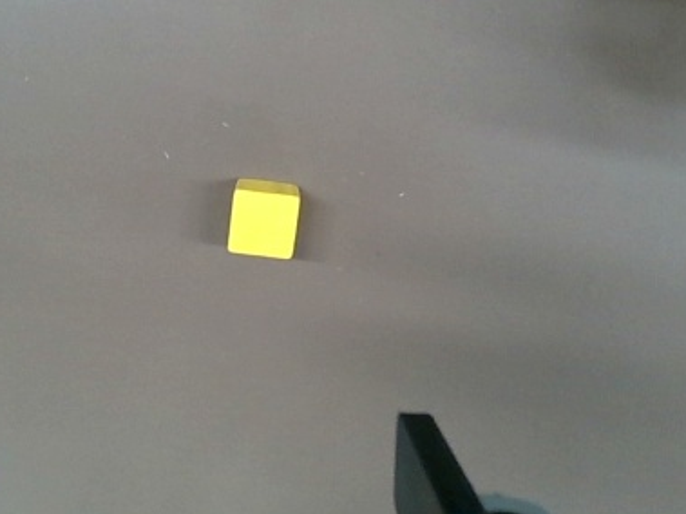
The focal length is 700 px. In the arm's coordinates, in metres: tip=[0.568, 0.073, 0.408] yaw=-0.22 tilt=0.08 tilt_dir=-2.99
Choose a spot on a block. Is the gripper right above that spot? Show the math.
Block: at (263, 219)
Spot straight below the gripper: (262, 175)
Gap right in the image ≈ 0.002 m
Gap up in the image ≈ -0.027 m
Image right, in the arm's axes = (cos(yaw), sin(yaw)) = (cos(-0.22), sin(-0.22)) = (0.976, -0.218)
Image up, in the arm's axes = (-sin(yaw), cos(yaw)) = (0.218, 0.976)
Move = gap right * image right + gap up * image up = 0.002 * (0.976, -0.218) + (-0.027) * (0.218, 0.976) = (-0.004, -0.027) m
New position = tip + move = (0.568, 0.073) + (-0.004, -0.027) = (0.564, 0.046) m
Distance to move = sqrt((-0.004)^2 + (-0.027)^2) = 0.027 m
Lined up (within 0.02 m)? 0.027 >= 0.02, so no
